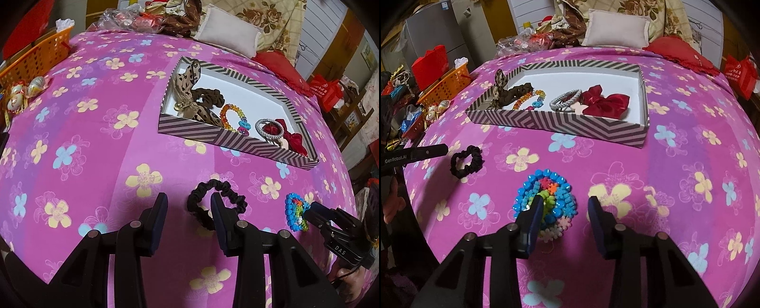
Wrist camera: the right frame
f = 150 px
[request] What's the z-distance of the red bow at (606, 102) from the camera in centimeters?
[reply] ~18.4 cm
[request] What's the camera depth reading for the black scrunchie at (466, 163) in centimeters?
[reply] ~20.0 cm
[request] how far the black scrunchie at (466, 163) from the red bow at (606, 102)
Answer in centimeters.
[reply] ~23.7 cm
[request] Measured from the camera, is the point at (629, 48) farther than the point at (567, 163)? Return a boolean.
[reply] True
